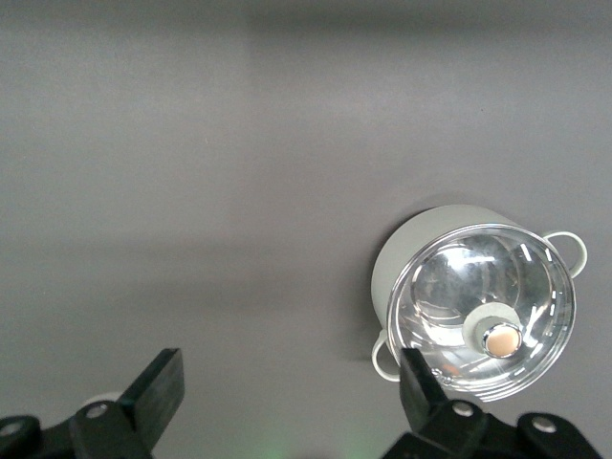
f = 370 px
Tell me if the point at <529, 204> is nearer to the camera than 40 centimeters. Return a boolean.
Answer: false
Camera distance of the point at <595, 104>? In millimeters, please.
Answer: about 532 millimeters
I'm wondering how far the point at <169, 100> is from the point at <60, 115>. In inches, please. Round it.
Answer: about 6 inches
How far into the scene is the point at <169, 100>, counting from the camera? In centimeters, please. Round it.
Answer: about 53 centimeters
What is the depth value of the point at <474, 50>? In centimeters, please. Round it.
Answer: about 51 centimeters
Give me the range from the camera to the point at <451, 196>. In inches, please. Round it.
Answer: about 22 inches
